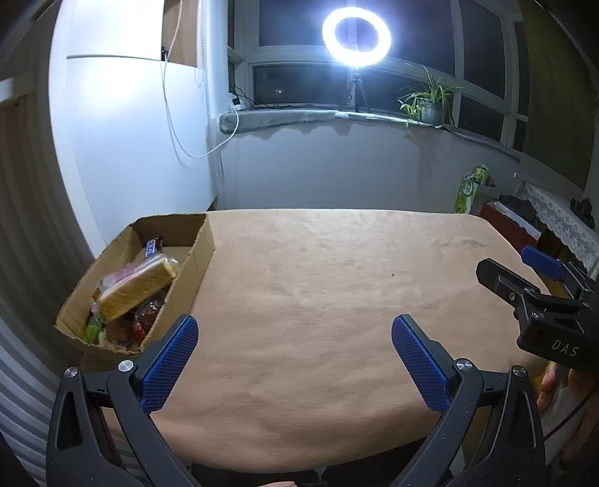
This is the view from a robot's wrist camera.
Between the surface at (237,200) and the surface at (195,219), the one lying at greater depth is the surface at (237,200).
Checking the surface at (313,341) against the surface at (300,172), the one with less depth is the surface at (313,341).
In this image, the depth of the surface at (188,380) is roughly 19 cm.
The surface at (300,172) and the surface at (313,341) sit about 72 cm from each other.
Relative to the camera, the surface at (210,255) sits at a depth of 35 cm.
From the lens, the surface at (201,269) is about 31 cm away.
